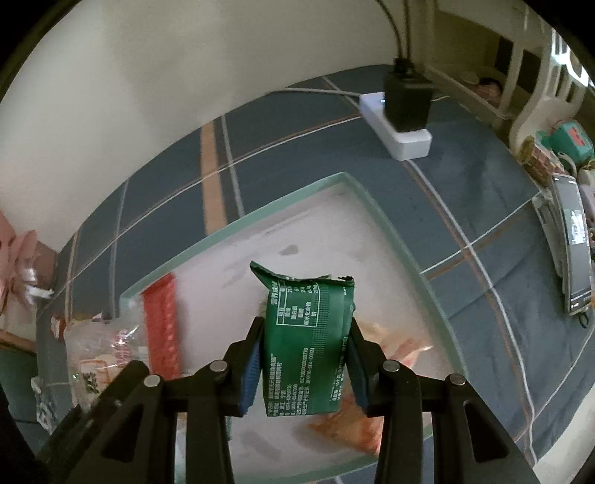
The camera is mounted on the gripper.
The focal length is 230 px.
[request] Give the depth of the black plug at column 404, row 112 relative to the camera. Give it in millimetres. Number only.
[reply] 179
[request] Looking at this photo, what's the depth of the green snack packet at column 307, row 335 in millimetres? Number only.
[reply] 101
[request] am i right that the orange packet at column 358, row 427 is further from camera than the point at column 376, row 157
Write 1 for yes and 0 for no.
[reply] 0
[request] Can you see whether the point at column 379, row 331 or the point at column 460, row 125 is farther from the camera?
[reply] point at column 460, row 125
